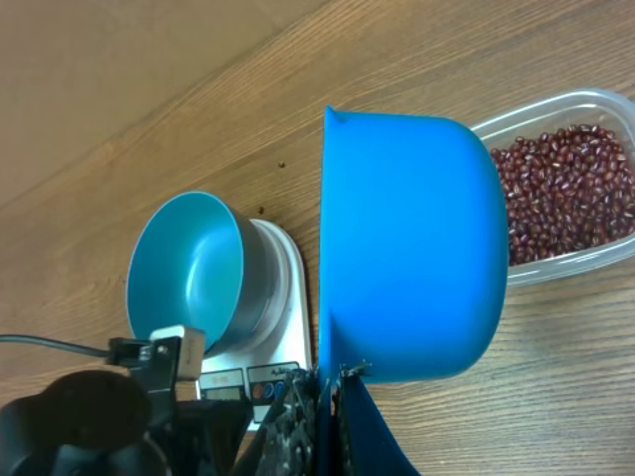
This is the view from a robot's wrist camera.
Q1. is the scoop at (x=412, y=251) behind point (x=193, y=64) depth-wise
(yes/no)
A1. no

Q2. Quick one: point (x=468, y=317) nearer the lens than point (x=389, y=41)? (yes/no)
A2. yes

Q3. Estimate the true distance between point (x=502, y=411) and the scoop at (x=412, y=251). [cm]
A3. approximately 29.1 centimeters

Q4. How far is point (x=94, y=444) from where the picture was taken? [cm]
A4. approximately 21.5 centimeters

